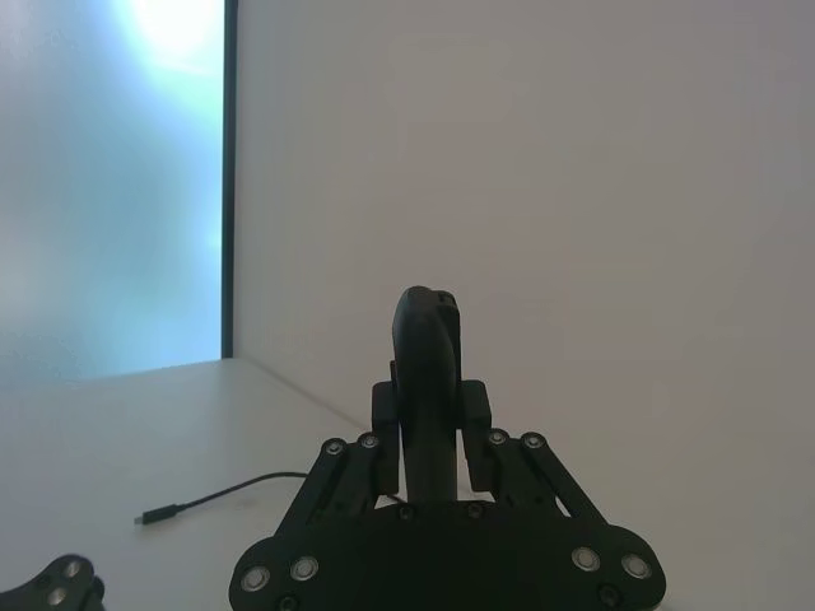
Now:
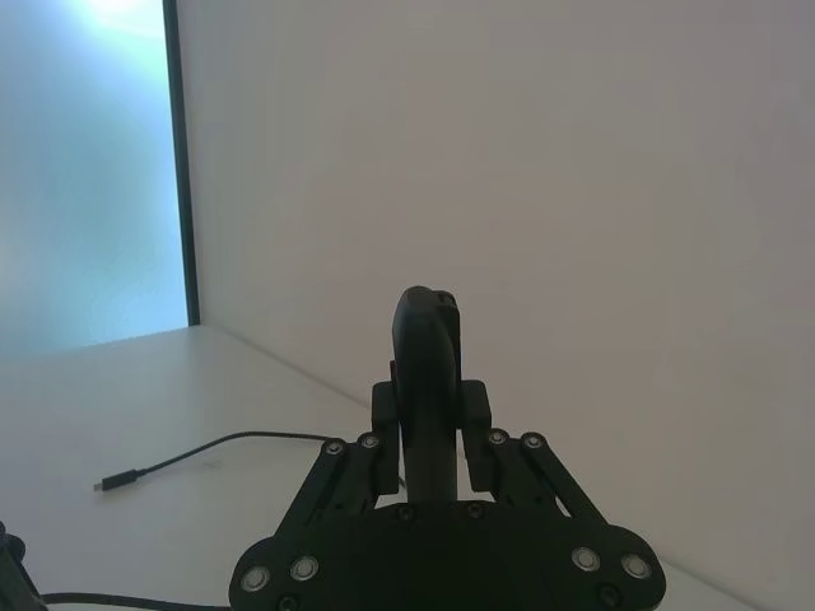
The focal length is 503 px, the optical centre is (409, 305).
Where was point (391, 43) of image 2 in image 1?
[445, 104]
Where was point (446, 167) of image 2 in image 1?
[493, 223]
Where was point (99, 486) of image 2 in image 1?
[140, 520]
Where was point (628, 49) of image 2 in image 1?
[682, 124]
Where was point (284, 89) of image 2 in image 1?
[335, 139]
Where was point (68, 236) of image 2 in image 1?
[115, 265]
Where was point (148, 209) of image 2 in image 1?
[192, 242]
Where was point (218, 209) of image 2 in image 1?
[260, 246]
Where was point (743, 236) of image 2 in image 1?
[797, 310]
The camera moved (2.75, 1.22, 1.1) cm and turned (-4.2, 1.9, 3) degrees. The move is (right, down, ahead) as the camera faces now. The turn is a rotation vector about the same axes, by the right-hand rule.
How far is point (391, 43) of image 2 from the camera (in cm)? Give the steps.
Match in image 1: (445, 104)
Lens distortion: small
With the camera's turn undone = (445, 104) rotated by (4.2, -1.9, -3) degrees = (417, 59)
Shift in x = 417 - 391 = 26 px
Pixels from centre = 417 - 409 = 8 px
Depth = (focal length * move right - pixels from centre * move ahead) / shift = (503 * 2.75 - 8 * 1.1) / 26 = (1383.25 - 8.8) / 26 = 1374.45 / 26 = 52.9 cm
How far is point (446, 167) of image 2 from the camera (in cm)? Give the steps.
Match in image 1: (493, 223)
Lens distortion: small
With the camera's turn undone = (493, 223) rotated by (4.2, -1.9, -3) degrees = (472, 181)
Shift in x = 472 - 446 = 26 px
Pixels from centre = 472 - 409 = 63 px
Depth = (focal length * move right - pixels from centre * move ahead) / shift = (503 * 2.75 - 63 * 1.1) / 26 = (1383.25 - 69.3) / 26 = 1313.95 / 26 = 50.5 cm
